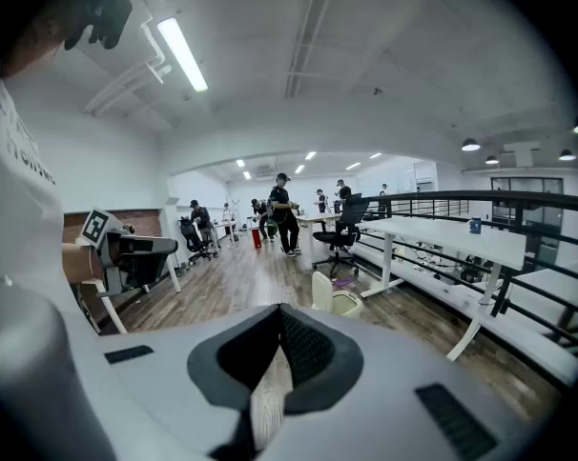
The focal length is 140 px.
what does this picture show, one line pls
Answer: A fisheye shot past pale robot or gripper parts into a large room with people, white tables, a black office chair and a black railing.
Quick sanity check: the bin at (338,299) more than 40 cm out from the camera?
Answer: Yes.
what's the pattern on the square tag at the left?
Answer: black and white blocky marker, like a fiducial tag
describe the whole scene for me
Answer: A wide fisheye view of a bright, white-walled workspace with a wood-look floor and strip lights on the ceiling. Several people in dark clothes stand or sit around white tables in the background, and a black railing runs along the right side. Pale gripper or robot parts with a dark opening fill the foreground.
